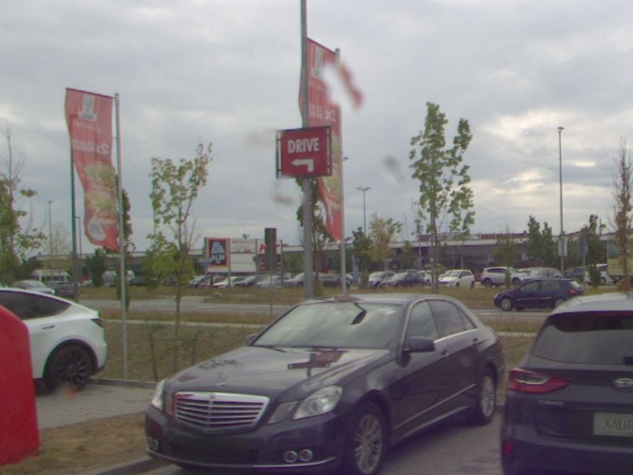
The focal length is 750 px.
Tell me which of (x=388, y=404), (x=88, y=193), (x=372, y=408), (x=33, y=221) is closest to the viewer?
(x=372, y=408)

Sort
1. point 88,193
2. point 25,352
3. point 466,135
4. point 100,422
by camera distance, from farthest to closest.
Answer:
point 88,193 → point 466,135 → point 100,422 → point 25,352

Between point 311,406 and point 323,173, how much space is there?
5.41m

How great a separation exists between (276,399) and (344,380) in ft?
1.74

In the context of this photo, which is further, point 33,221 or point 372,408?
point 33,221

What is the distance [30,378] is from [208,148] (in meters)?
11.9

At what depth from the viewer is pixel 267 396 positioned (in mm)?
5457

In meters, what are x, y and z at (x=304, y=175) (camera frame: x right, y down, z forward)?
(-0.12, -0.83, 10.66)

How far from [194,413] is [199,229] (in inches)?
500

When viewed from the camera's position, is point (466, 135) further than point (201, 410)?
Yes

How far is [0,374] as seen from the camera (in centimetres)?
653

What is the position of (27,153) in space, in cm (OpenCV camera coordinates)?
(-799, -222, 2301)

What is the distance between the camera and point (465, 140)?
44.1ft

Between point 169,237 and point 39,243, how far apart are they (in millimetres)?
6456

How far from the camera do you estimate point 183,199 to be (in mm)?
17931

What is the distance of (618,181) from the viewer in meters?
20.5

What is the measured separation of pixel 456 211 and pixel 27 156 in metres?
14.9

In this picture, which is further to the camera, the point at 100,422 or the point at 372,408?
the point at 100,422

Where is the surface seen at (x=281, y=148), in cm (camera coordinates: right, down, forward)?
(-44, -119, 1071)

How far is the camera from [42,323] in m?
11.9

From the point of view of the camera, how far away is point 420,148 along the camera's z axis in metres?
14.0

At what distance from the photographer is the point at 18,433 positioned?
6.61m

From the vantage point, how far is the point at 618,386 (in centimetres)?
407
